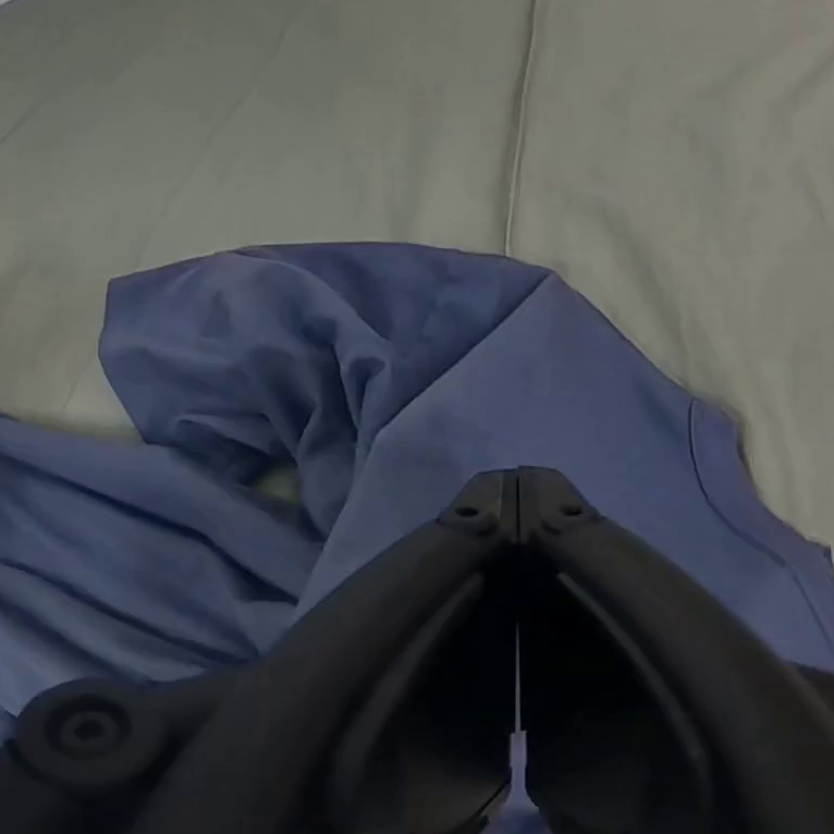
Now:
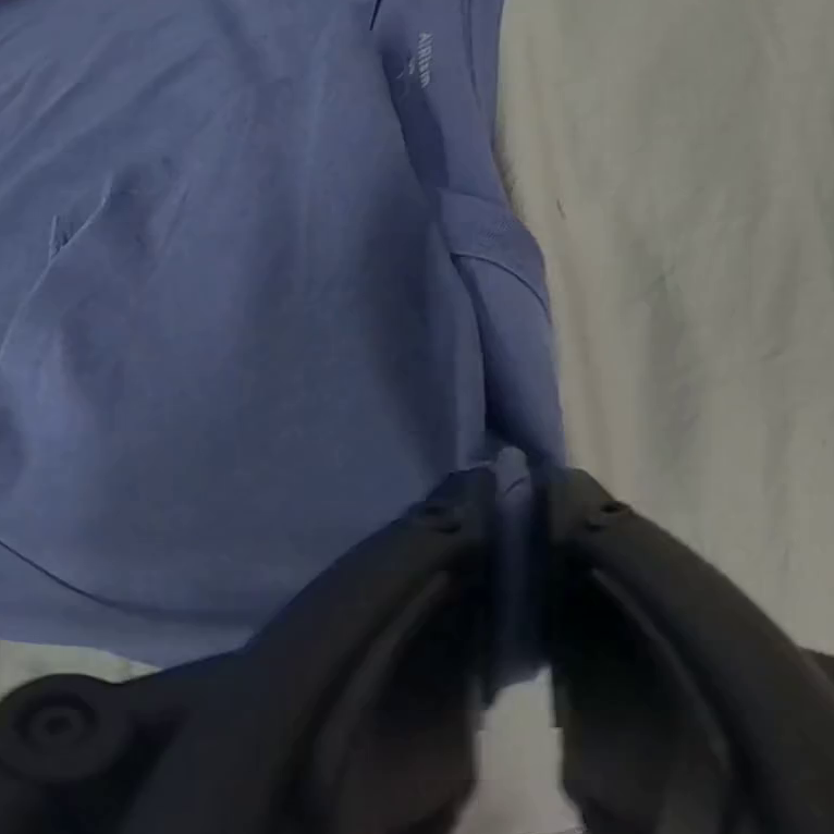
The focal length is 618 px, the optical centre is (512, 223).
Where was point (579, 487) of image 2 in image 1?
on the gripper
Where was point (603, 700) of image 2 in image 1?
on the gripper
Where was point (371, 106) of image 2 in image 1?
hidden
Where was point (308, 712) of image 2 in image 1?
on the gripper
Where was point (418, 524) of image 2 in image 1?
on the gripper
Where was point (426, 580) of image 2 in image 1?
on the gripper
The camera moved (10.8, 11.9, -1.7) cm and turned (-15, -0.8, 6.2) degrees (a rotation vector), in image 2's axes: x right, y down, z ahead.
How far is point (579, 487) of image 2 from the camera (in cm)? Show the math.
Match in image 1: it moves with the camera, so can't triangulate
Depth ≈ 9.5 cm
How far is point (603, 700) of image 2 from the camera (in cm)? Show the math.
Match in image 1: it moves with the camera, so can't triangulate
Depth ≈ 6.7 cm
